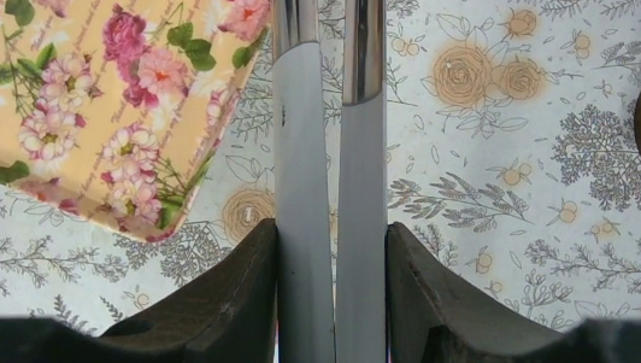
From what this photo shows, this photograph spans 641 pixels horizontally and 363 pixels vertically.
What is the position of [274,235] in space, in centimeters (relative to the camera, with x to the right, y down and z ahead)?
(-1.2, 1.4, 13.2)

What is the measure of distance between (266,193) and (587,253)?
226 mm

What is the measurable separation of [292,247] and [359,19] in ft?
0.213

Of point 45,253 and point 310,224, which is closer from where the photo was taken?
point 310,224

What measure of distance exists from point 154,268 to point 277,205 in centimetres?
24.2

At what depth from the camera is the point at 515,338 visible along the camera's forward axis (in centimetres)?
6.8

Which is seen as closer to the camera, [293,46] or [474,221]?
[293,46]

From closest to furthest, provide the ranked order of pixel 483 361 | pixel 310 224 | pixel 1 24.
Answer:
pixel 483 361
pixel 310 224
pixel 1 24

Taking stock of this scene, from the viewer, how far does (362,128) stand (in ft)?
0.451

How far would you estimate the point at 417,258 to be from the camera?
0.110 meters

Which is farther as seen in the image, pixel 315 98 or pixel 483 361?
pixel 315 98

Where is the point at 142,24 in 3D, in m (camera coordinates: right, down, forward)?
(-0.117, -0.103, 0.343)

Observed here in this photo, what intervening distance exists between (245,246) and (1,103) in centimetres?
30.2

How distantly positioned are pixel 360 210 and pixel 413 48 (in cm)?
24.3

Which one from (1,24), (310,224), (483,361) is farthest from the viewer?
(1,24)

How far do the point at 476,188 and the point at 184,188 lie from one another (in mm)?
197

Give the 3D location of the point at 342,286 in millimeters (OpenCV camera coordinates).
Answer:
(6, 26, 132)

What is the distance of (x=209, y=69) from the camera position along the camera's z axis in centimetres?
34.6

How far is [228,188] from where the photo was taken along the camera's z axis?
352mm

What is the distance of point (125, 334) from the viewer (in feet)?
0.240

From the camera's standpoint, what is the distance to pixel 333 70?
35.1 cm

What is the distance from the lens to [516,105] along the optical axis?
0.353 metres

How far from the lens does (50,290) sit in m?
0.352
